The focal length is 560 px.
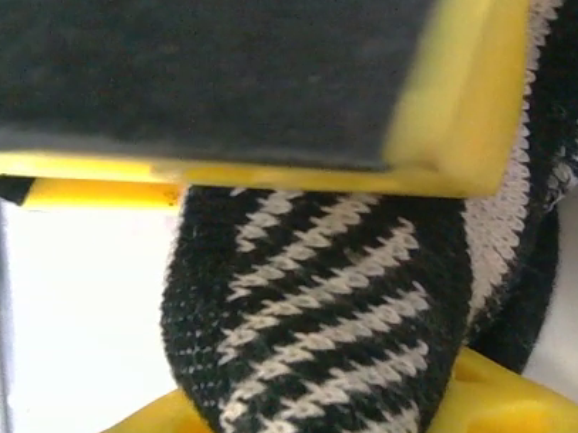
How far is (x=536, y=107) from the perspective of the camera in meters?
0.082

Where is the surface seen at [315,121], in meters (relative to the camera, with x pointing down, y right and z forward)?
(-0.007, 0.002, 0.039)

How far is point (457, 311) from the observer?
0.066 m

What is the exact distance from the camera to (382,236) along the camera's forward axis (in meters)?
0.064

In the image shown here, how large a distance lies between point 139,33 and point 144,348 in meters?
0.142

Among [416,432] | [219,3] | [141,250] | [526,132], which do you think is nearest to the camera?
[219,3]

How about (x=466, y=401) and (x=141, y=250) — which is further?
(x=141, y=250)

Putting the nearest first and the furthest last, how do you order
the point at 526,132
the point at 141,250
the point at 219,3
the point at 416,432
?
the point at 219,3, the point at 416,432, the point at 526,132, the point at 141,250

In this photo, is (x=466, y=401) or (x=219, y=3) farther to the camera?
(x=466, y=401)

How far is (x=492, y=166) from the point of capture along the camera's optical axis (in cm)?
6.1

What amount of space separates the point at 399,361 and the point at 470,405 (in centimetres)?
1.7

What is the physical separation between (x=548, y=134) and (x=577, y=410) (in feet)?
0.130

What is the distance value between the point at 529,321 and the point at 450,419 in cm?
2.7

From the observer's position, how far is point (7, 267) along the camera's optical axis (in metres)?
0.244

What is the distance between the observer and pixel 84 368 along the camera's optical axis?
186 mm

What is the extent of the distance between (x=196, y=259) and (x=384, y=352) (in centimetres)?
2.4

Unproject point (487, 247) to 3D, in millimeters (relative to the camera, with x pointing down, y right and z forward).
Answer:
(4, 29, 79)

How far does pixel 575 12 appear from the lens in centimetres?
7.9

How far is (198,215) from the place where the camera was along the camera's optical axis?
68 mm

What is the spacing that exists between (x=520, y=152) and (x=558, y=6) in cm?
2.3

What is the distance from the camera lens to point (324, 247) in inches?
2.49

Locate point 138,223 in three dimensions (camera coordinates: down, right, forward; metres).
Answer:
(0.002, -0.047, 0.180)

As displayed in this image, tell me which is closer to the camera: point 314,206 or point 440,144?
point 440,144
